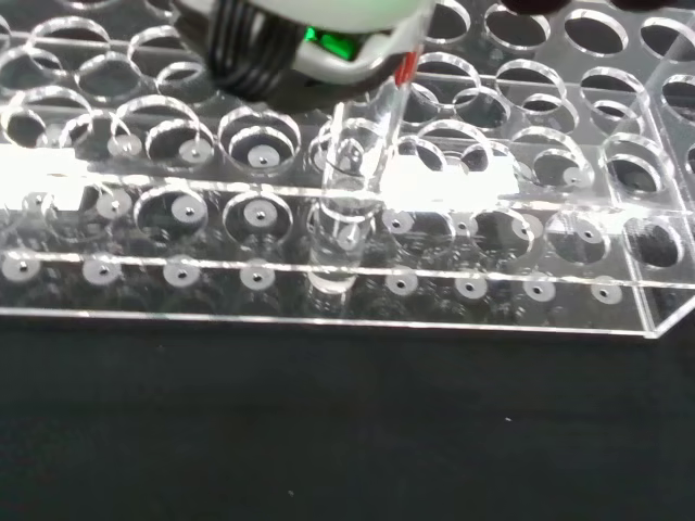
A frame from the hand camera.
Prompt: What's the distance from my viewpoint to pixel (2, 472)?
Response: I'd say 17.9 cm.

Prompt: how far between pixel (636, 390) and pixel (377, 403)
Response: They're about 8.6 cm apart.

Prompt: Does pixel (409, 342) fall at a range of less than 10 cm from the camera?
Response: no

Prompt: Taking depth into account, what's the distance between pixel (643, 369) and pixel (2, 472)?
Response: Roughly 19.6 cm in a straight line.

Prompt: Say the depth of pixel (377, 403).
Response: 20.3 cm.

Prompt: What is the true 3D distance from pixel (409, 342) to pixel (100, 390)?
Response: My estimate is 9.5 cm.

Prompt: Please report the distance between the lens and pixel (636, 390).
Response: 21.8 cm from the camera.

